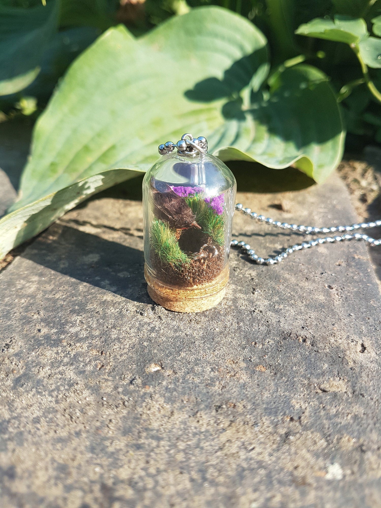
the glass bell jar pendant at column 187, row 225 - width (millimetres):
22
the cork base at column 189, row 294 overall length (millimetres):
19
distance from the cork base at column 189, row 294 to the glass bell jar pendant at column 187, row 225 (millimetres):
17
